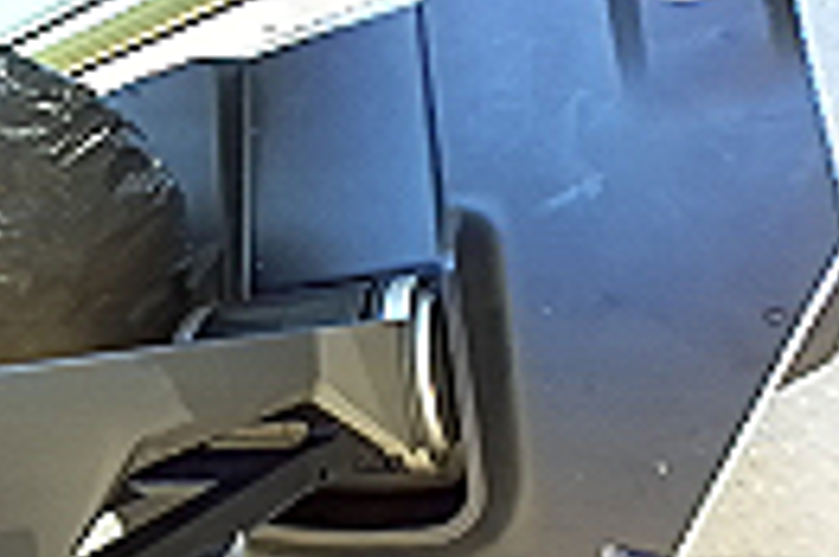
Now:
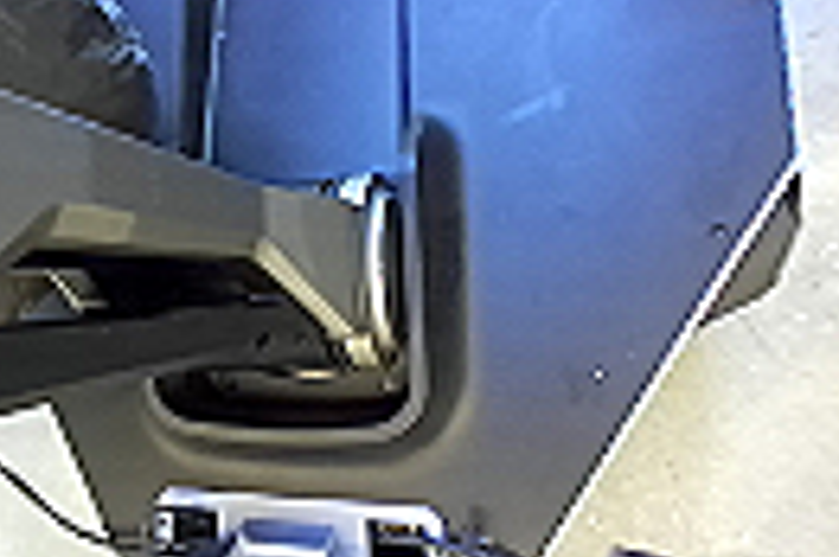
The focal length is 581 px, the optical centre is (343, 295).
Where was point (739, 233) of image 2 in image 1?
[801, 311]
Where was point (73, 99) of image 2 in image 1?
[129, 234]
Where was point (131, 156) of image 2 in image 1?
[187, 363]
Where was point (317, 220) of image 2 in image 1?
[366, 348]
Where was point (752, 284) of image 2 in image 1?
[820, 361]
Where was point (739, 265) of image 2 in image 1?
[805, 343]
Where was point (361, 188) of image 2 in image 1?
[406, 297]
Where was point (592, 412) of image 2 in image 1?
[659, 507]
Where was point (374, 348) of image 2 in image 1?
[428, 457]
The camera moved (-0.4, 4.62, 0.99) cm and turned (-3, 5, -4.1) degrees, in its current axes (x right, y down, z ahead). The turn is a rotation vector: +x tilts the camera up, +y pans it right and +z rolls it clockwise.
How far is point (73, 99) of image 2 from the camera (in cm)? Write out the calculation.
Match in image 1: (129, 234)
Lens distortion: small
Corrected for the turn = (129, 234) rotated by (3, -5, 4.1) degrees = (74, 182)
Disparity in y = 182 - 99 = 83 px
Pixels from centre = 182 - 295 = -113 px
Depth = (focal length · move down - pixels from centre · move ahead) / disparity = (581 · 4.62 - (-113) · 0.99) / 83 = (2684.22 - (-111.87)) / 83 = 2796.09 / 83 = 33.7 cm
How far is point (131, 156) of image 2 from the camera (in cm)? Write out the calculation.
Match in image 1: (187, 363)
Lens distortion: small
Corrected for the turn = (187, 363) rotated by (3, -5, 4.1) degrees = (129, 320)
Disparity in y = 320 - 156 = 164 px
Pixels from centre = 320 - 295 = 25 px
Depth = (focal length · move down - pixels from centre · move ahead) / disparity = (581 · 4.62 - 25 · 0.99) / 164 = (2684.22 - 24.75) / 164 = 2659.47 / 164 = 16.2 cm
